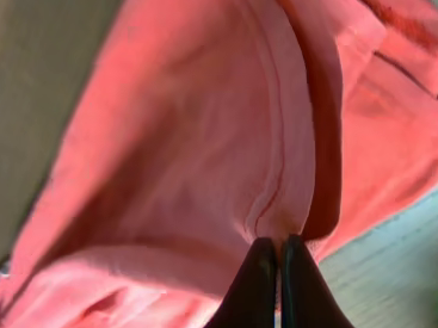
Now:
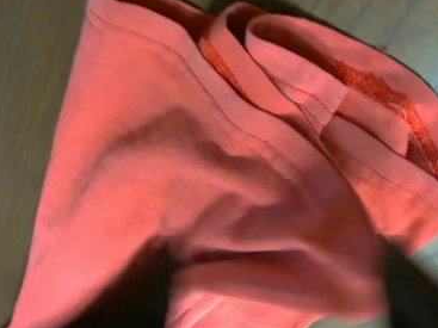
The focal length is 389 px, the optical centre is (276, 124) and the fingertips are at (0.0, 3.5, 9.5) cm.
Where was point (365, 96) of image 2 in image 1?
[407, 40]
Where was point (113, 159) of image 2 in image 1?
[156, 94]
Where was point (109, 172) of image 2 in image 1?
[149, 107]
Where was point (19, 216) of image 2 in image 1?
[46, 155]
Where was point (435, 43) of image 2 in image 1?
out of view
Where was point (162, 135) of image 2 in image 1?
[211, 70]
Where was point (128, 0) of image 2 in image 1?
out of view
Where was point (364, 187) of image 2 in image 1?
[394, 126]
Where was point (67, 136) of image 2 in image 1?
[110, 59]
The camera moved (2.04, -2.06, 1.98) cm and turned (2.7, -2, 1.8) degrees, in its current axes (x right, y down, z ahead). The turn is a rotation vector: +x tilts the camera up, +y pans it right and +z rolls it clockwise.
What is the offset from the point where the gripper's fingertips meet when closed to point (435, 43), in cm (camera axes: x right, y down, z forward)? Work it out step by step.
In image 1: out of view, so can't triangulate
Estimated depth ≈ 15.5 cm
Right of the camera = (x - centre x) · depth / focal length = (435 - 276) · 15.5 / 389 = 6.3 cm
Down from the camera = (y - centre y) · depth / focal length = (43 - 124) · 15.5 / 389 = -3.2 cm
Offset = (right, down, depth) - fingertips = (6.3, -3.2, 15.5) - (0.0, 3.5, 9.5) = (6.3, -6.7, 6.0) cm
Between the fingers? no
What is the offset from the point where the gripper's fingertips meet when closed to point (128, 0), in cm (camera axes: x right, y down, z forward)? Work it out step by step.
In image 1: out of view, so can't triangulate
Estimated depth ≈ 15.9 cm
Right of the camera = (x - centre x) · depth / focal length = (128 - 276) · 15.9 / 389 = -6.0 cm
Down from the camera = (y - centre y) · depth / focal length = (0 - 124) · 15.9 / 389 = -5.1 cm
Offset = (right, down, depth) - fingertips = (-6.0, -5.1, 15.9) - (0.0, 3.5, 9.5) = (-6.0, -8.6, 6.4) cm
Between the fingers? no
